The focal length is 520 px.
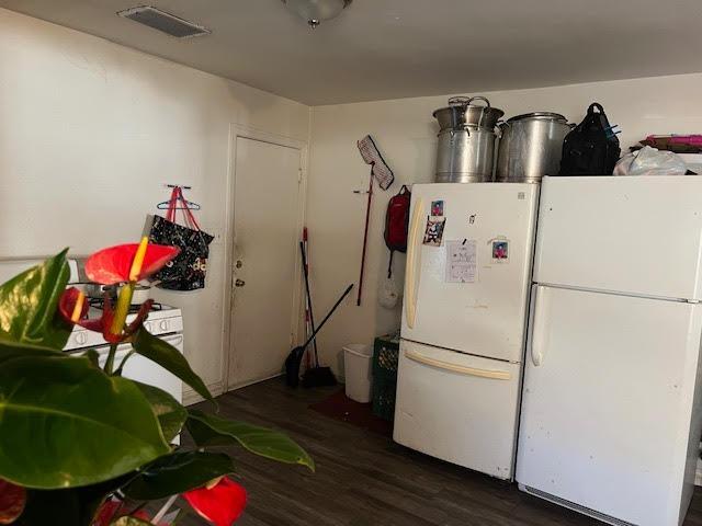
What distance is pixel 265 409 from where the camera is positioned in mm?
3754

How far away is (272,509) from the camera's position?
8.39 feet

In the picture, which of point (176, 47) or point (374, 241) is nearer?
point (176, 47)

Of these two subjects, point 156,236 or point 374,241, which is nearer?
point 156,236

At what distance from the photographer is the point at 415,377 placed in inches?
121

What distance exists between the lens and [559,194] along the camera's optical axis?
2.58 m

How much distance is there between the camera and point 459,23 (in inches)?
94.8

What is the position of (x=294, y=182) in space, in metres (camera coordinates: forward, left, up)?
(4.40, 0.48, 0.68)

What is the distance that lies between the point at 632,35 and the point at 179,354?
2595 millimetres

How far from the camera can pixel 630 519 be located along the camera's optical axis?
2.43 m

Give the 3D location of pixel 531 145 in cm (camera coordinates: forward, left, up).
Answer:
(286, -99, 65)

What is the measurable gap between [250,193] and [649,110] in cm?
272

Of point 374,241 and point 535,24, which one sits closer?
point 535,24

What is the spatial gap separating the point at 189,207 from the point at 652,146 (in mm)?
2871

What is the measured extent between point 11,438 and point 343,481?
8.59ft

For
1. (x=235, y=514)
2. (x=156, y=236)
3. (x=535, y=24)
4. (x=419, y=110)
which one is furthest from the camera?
(x=419, y=110)

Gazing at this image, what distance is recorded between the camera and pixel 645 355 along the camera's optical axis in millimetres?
2371

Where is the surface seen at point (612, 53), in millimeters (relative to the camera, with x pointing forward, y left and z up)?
(2656, -1334, 1071)

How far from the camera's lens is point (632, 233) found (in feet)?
7.84

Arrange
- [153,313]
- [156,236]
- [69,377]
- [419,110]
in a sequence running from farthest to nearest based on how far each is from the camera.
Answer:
[419,110] → [156,236] → [153,313] → [69,377]

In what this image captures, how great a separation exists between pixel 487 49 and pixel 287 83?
1.54 meters

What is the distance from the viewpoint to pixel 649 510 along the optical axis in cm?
238

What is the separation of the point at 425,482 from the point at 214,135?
2.66m
